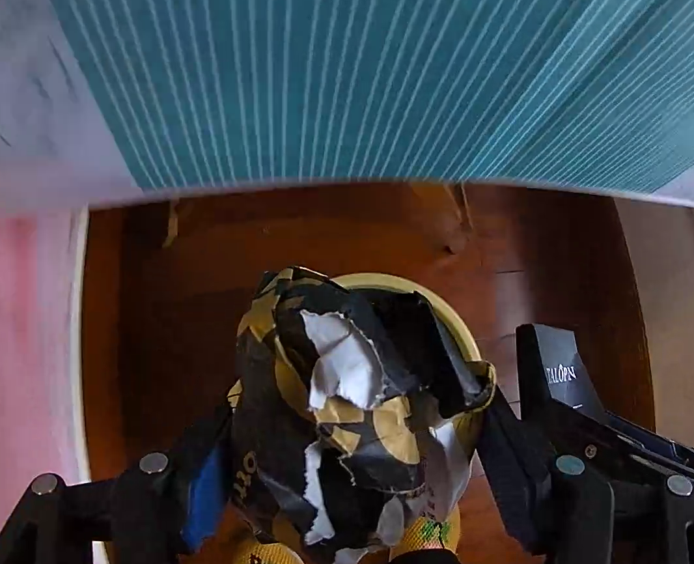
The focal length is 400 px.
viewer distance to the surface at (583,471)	6.9 cm
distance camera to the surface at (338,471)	8.4 cm
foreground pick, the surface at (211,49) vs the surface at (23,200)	the surface at (211,49)
